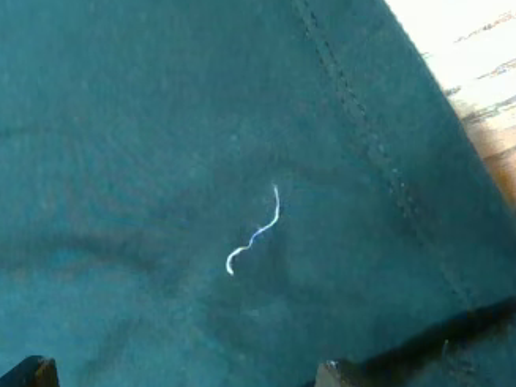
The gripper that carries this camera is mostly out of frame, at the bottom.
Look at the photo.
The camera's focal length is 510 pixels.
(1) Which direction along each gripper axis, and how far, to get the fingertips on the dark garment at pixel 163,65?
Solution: 8 mm to the left, 41 mm up and 97 mm forward
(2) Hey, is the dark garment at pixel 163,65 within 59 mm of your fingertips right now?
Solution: no
